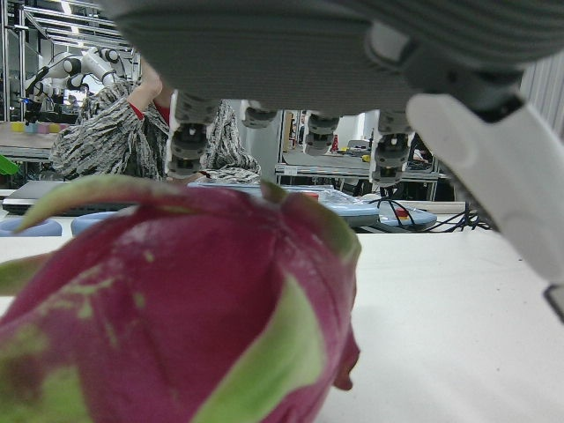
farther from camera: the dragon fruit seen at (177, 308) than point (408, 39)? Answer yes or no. yes
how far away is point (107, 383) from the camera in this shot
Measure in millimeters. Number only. 96
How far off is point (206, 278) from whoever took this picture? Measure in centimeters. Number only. 11.2
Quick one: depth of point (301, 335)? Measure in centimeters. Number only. 10.8
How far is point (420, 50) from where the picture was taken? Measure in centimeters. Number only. 7.4
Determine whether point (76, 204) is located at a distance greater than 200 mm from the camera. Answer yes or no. no
